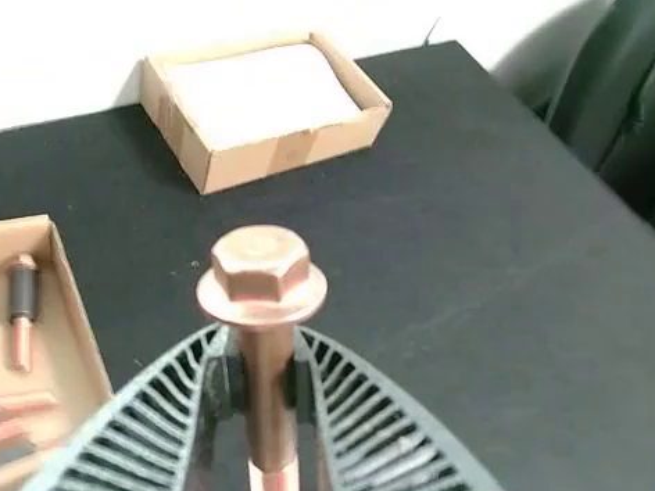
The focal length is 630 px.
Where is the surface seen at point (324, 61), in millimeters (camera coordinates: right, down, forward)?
(-4, -196, 676)

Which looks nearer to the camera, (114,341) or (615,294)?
(114,341)

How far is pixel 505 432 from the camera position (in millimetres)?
484

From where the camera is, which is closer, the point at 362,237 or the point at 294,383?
the point at 294,383

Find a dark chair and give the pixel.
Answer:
[645,82]

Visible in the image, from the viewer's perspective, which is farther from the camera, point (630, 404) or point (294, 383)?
point (630, 404)

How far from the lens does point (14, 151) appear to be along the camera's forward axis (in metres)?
0.52

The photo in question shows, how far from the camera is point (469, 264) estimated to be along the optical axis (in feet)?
1.96

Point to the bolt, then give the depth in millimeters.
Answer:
(261,346), 116 millimeters

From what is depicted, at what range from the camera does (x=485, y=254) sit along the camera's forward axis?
613mm

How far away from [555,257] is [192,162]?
371 millimetres

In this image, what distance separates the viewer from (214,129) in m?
0.56

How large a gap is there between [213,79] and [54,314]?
0.888ft

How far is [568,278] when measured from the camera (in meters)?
0.63

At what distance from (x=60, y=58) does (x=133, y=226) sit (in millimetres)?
160

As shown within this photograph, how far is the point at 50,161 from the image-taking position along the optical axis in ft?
1.73

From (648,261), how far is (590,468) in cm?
29.1

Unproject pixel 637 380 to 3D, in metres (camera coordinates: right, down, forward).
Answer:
(0.276, 0.120, 0.566)

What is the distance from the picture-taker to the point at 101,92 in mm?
581
